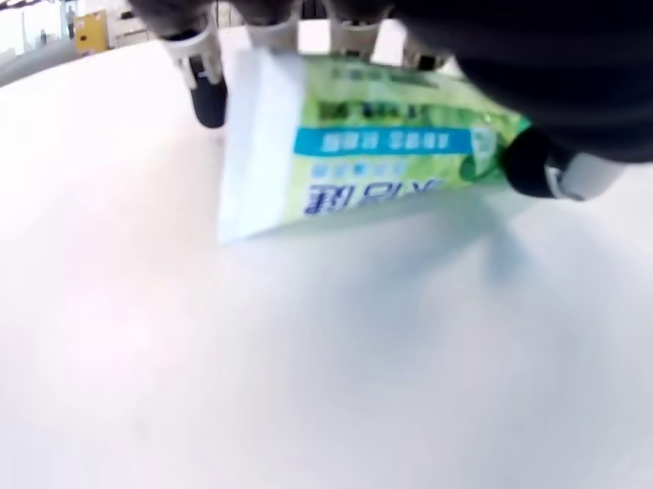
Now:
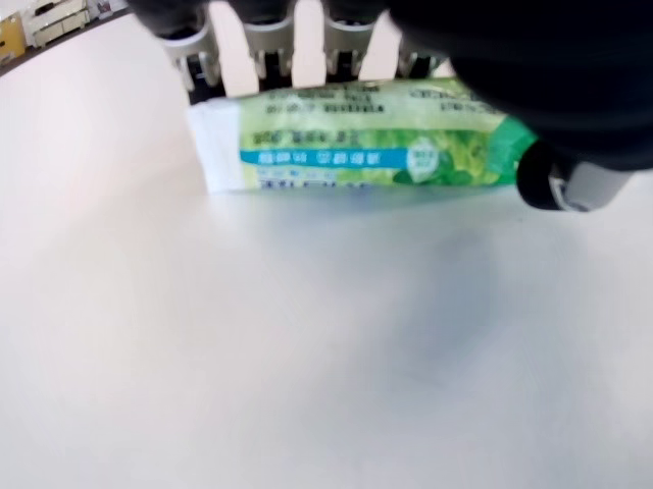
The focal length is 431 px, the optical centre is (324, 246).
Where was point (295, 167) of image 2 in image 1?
moved
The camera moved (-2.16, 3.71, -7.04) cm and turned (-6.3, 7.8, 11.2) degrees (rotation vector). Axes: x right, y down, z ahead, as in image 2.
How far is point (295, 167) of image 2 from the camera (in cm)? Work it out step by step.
In image 1: it moved, so can't triangulate
Estimated depth ≈ 13.9 cm
